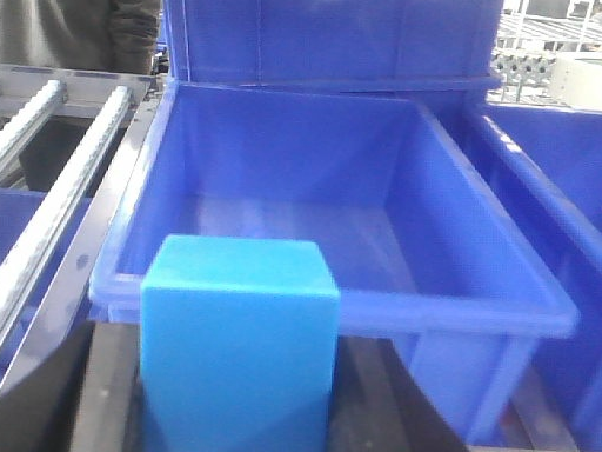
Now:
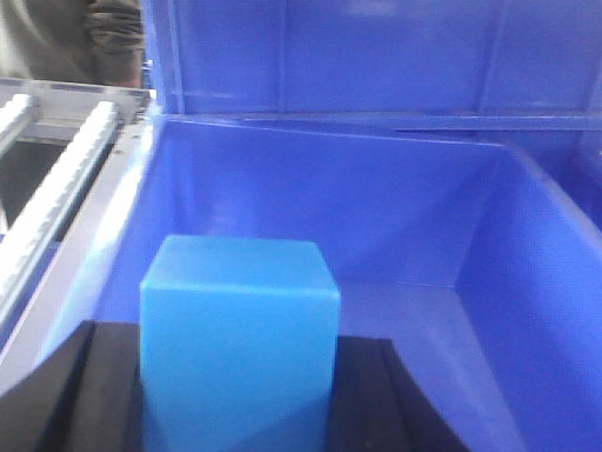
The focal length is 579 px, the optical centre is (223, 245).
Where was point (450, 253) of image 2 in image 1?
[381, 180]
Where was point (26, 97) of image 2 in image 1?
[56, 82]
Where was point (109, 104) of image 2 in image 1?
[124, 87]
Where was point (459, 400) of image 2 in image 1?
[379, 267]
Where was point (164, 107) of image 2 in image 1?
[176, 78]
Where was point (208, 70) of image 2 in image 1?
[208, 50]
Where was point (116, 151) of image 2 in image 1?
[135, 119]
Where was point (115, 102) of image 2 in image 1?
[129, 86]
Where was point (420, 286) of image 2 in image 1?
[361, 206]
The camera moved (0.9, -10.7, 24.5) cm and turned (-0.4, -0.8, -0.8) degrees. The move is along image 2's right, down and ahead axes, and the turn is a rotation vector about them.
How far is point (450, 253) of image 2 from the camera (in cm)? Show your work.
In image 1: (381, 180)
Lens distortion: small
Without the rotation = (381, 180) rotated by (0.4, 0.8, 0.8) degrees = (391, 178)
Disparity in y = 178 - 253 = -75 px
Pixels from centre = 178 - 245 = -67 px
Depth = (focal length · move down - pixels from centre · move ahead) / disparity = (579 · (-10.7) - (-67) · 24.5) / (-75) = (-6195.3 - (-1641.5)) / (-75) = -4553.8 / (-75) = 60.7 cm
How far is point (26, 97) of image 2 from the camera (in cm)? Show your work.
In image 1: (56, 82)
Lens distortion: small
Without the rotation = (56, 82) rotated by (0.4, 0.8, 0.8) degrees = (67, 76)
Disparity in x = 67 - 26 = 41 px
Pixels from centre = 67 - 223 = -156 px
Depth = (focal length · move right - pixels from centre · move ahead) / disparity = (579 · 0.9 - (-156) · 24.5) / 41 = (521.1 - (-3822)) / 41 = 4343.1 / 41 = 105.9 cm
